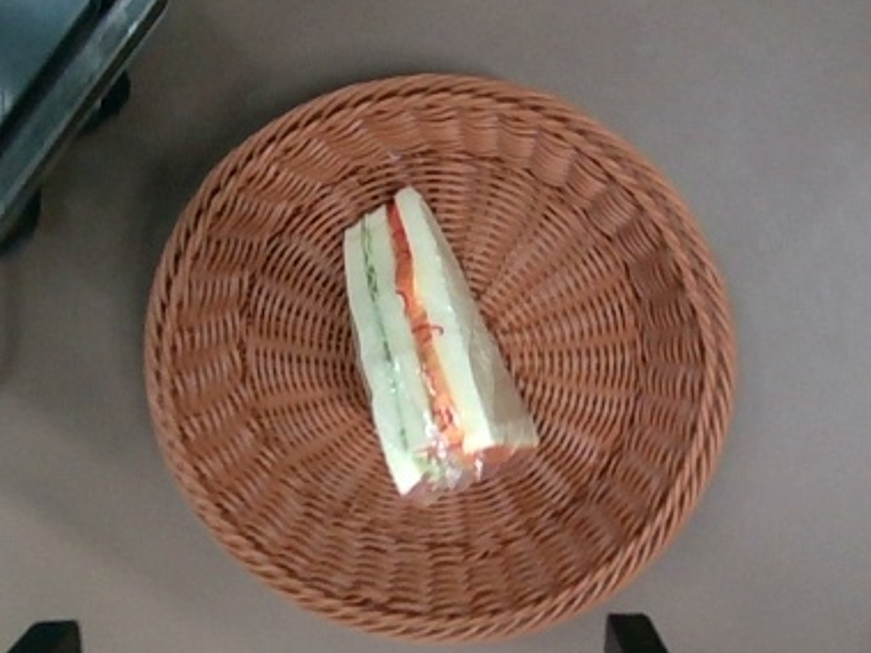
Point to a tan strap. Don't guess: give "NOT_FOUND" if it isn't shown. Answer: NOT_FOUND
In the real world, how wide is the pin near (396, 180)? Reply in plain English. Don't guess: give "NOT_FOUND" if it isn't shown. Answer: NOT_FOUND
Do you have the small triangular white-bread sandwich in sight? Answer: yes
width of the round reddish-brown woven wicker basket near (621, 231)? Reply in plain English. Don't guess: give "NOT_FOUND" if it isn't shown. Answer: Probably around 0.293 meters.
